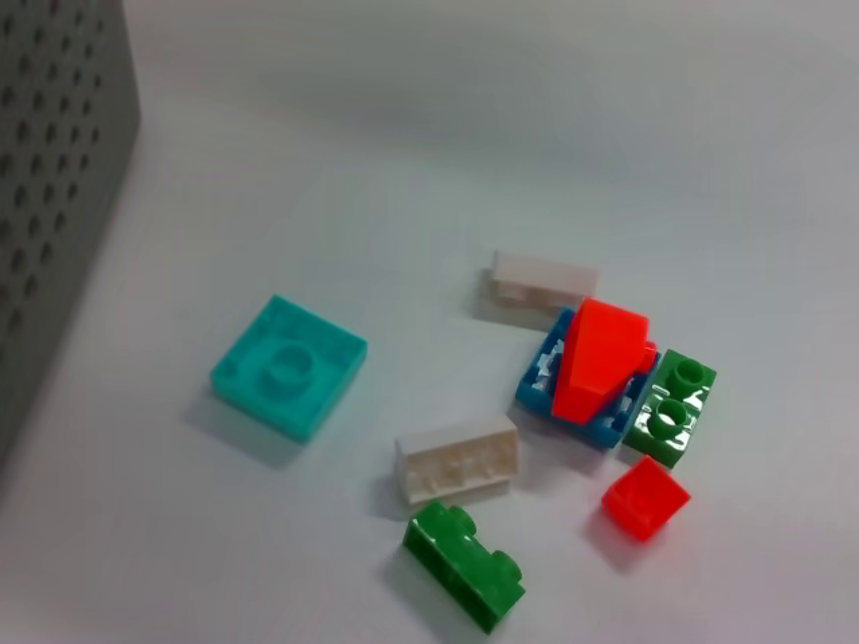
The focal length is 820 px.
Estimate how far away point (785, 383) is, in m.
0.251
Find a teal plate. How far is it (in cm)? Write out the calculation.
Position in the image: (289, 366)
Edges: (257, 419), (316, 316)
Span in pixels = √((316 - 257)² + (419 - 316)²) = 119 px
Real span ≈ 3.4 cm
Depth = focal length · real span / span in pixels = 820 · 3.4 / 119 = 23.4 cm
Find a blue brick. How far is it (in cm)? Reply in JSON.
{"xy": [600, 428], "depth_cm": 22.5}
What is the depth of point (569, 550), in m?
0.216
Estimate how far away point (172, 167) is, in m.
0.274
